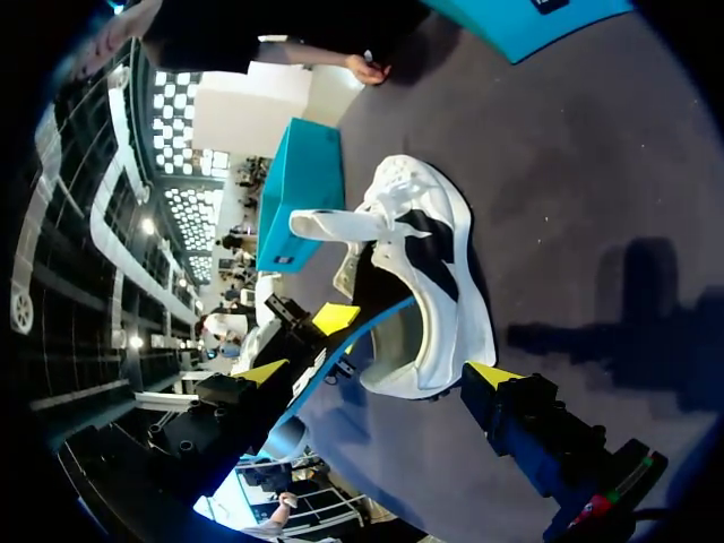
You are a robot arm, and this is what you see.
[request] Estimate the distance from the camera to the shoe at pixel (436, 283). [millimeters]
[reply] roughly 194 mm
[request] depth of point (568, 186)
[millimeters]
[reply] roughly 147 mm
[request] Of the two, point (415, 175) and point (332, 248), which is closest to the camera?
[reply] point (415, 175)
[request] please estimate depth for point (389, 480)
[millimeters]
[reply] roughly 326 mm
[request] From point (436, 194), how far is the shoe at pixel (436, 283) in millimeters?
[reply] roughly 102 mm
